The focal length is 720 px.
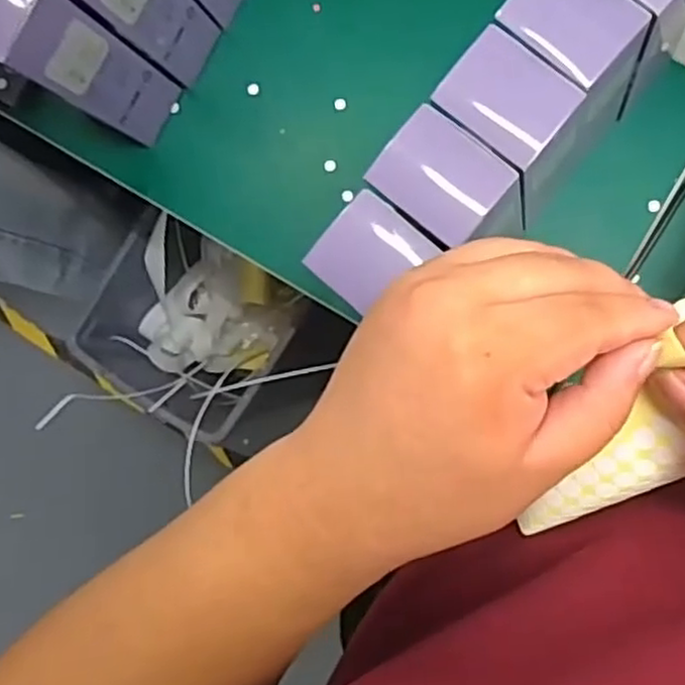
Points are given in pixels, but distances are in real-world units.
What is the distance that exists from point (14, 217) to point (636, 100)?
76.8cm

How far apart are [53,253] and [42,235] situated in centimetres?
4.8

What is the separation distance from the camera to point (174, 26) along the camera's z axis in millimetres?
649

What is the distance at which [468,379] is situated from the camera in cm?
20.6

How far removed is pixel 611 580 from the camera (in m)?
0.280

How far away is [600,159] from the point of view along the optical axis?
598mm

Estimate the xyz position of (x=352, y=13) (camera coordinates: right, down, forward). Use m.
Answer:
(0.015, -0.313, 0.679)

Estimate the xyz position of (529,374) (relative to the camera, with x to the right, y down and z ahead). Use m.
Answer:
(0.057, 0.009, 0.208)

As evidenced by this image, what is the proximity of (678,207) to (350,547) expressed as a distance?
1.588ft

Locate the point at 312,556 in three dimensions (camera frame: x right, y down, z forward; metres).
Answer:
(-0.007, 0.071, 0.254)

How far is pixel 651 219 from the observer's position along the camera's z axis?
59.4 cm

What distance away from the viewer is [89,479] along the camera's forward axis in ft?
6.971

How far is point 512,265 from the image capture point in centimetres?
22.4

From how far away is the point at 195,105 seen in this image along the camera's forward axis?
2.314 feet

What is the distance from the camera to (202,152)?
2.292 ft

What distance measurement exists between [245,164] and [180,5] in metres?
0.142
